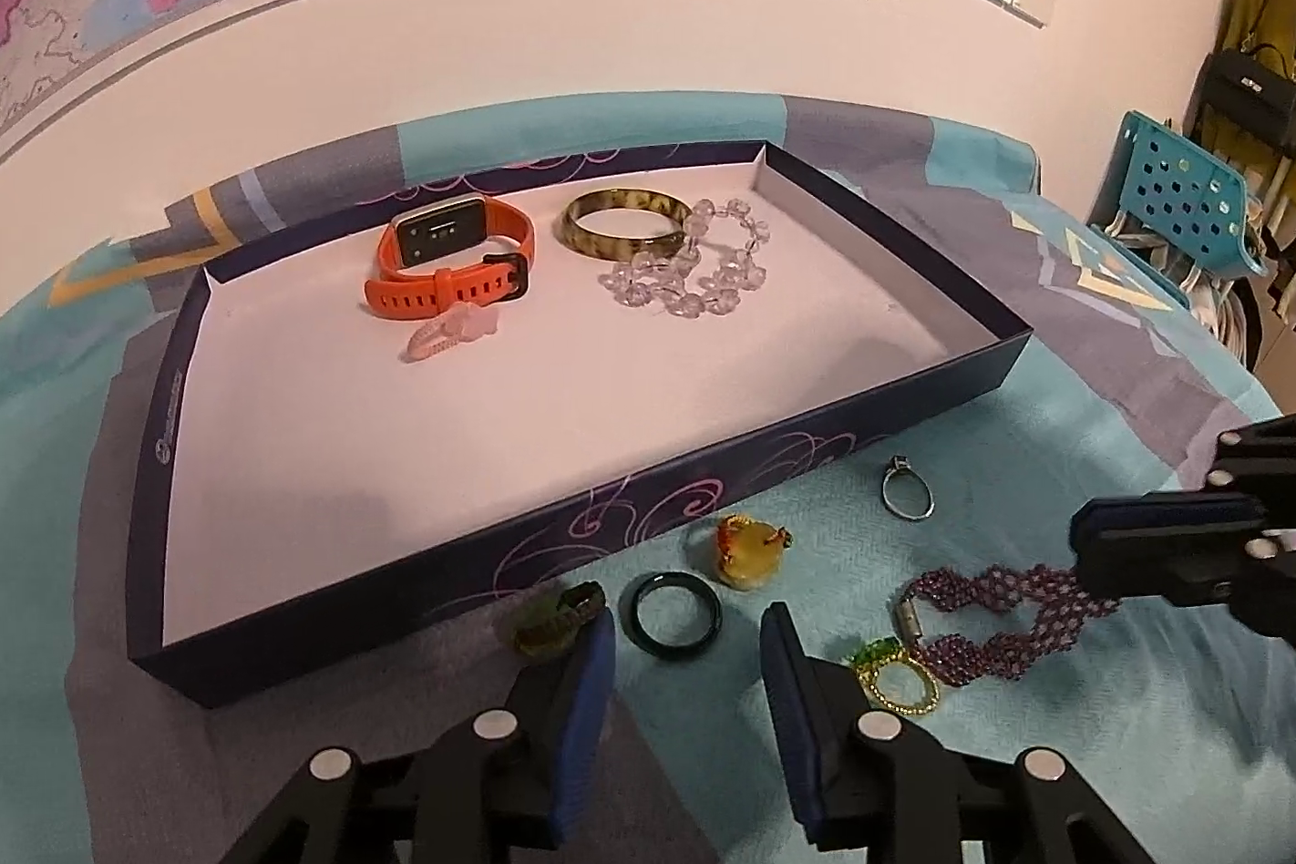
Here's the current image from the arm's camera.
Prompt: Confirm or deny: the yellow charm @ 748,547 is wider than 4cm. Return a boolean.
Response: false

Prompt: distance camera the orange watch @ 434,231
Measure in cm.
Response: 20.3cm

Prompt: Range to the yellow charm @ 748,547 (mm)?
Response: 136mm

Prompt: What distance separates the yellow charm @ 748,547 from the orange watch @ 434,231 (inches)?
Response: 7.2in

